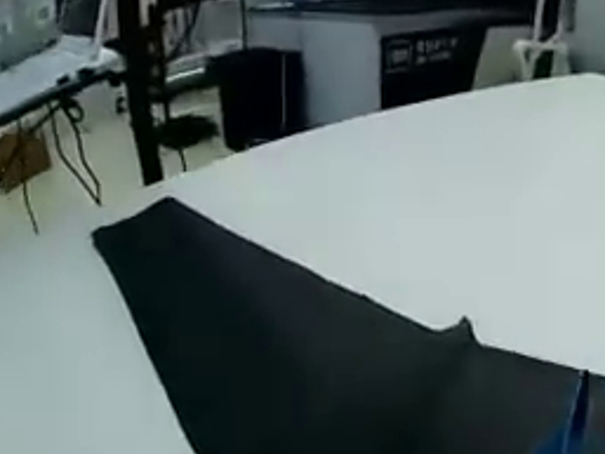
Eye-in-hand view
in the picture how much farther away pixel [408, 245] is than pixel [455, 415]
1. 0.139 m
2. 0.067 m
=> 1. 0.139 m
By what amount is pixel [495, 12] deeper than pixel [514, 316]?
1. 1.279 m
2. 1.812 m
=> 2. 1.812 m
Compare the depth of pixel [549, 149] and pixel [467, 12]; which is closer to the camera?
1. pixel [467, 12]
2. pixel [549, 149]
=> 2. pixel [549, 149]
